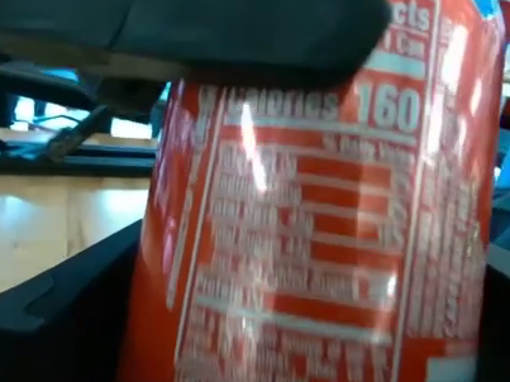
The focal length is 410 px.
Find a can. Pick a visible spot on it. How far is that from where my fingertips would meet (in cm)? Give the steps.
Where the fingertips would meet: at (278, 236), depth ≈ 11.0 cm
Can: at (308, 278), depth ≈ 6.0 cm
Ahead = object depth − fingertip depth = 6.0 − 11.0 = -5.0 cm
Right of the fingertips ≈ 0.0 cm
Down from the fingertips ≈ -0.2 cm
Total distance = √(ahead² + right² + down²) = √((-5.0)² + 0.0² + (-0.2)²) = 5.0 cm
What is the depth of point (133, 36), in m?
0.066
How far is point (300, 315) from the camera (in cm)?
6.0
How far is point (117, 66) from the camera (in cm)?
7.2
